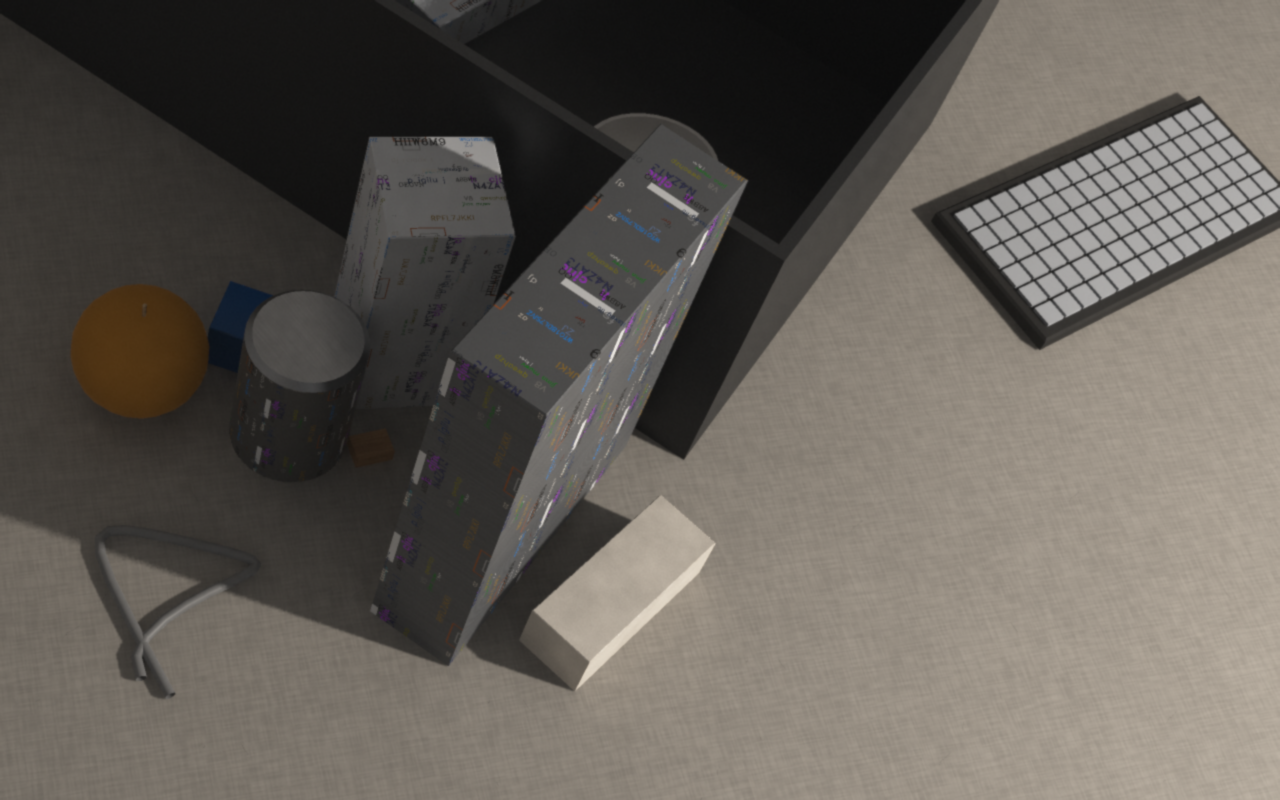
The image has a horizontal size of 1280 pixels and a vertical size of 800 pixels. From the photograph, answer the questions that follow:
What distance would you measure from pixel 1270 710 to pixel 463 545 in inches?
23.01

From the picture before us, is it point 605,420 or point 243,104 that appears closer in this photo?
point 605,420

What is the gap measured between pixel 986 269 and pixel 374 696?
0.577m

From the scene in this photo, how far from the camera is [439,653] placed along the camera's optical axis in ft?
4.047

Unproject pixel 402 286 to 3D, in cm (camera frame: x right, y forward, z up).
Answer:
(-14.1, 121.9, 6.7)

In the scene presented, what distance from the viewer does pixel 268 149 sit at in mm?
1375

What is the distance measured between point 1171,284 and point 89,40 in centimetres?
81.5

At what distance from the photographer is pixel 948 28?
1338 mm

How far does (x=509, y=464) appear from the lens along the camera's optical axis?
1061 millimetres

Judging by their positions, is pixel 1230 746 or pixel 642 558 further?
pixel 1230 746

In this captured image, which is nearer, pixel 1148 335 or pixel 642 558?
pixel 642 558

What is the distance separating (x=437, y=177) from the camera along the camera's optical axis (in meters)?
1.210

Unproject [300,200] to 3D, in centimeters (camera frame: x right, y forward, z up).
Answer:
(-23.0, 139.5, 13.5)

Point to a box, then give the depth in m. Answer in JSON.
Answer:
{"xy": [423, 258], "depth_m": 1.200}

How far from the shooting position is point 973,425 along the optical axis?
1446mm

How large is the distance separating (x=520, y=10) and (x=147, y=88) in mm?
299

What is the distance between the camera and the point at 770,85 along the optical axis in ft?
5.177

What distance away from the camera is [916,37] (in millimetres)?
1543
